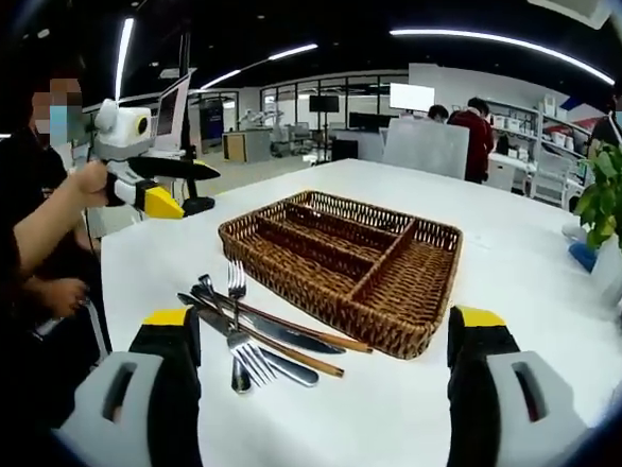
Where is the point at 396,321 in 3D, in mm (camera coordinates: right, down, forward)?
(77, 81, 185)

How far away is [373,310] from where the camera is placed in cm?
20.0

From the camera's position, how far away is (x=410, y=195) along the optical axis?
0.633 metres

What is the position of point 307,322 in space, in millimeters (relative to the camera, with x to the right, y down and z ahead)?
(-5, 105, 251)

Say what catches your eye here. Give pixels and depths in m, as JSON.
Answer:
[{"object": "tray", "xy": [344, 264], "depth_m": 0.310}]

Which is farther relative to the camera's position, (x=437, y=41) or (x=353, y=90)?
(x=353, y=90)

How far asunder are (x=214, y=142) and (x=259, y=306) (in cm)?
611.1

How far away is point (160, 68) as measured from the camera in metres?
3.164

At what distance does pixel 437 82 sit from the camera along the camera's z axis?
339.1 cm

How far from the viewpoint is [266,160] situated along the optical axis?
15.812 feet

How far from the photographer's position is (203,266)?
344 mm

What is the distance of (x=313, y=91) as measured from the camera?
4874 mm

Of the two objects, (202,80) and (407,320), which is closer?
(407,320)

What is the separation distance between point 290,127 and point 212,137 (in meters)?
2.174

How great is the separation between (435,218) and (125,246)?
2.426 ft

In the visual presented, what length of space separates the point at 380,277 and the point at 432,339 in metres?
0.113

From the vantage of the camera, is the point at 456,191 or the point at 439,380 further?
the point at 456,191

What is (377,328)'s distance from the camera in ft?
0.656
